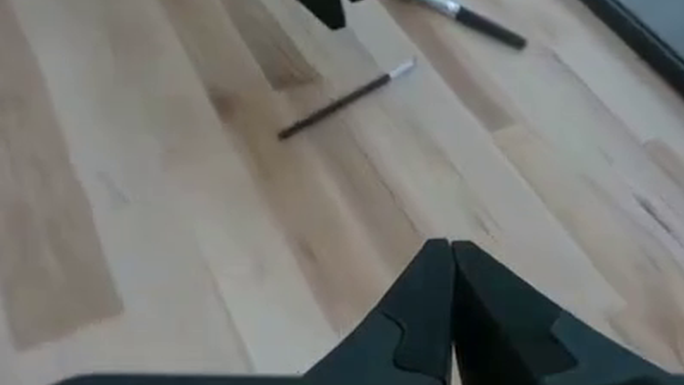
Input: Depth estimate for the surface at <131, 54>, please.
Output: The camera is 38.9 cm from the surface at <131, 54>.
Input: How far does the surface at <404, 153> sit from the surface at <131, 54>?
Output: Looks like 19.7 cm.
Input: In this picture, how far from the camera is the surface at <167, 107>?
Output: About 36.8 cm from the camera.
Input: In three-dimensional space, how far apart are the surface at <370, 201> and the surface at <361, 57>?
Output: About 13.7 cm.
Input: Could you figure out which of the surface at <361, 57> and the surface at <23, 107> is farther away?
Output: The surface at <361, 57> is further.
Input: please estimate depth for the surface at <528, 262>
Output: Looks like 34.9 cm.
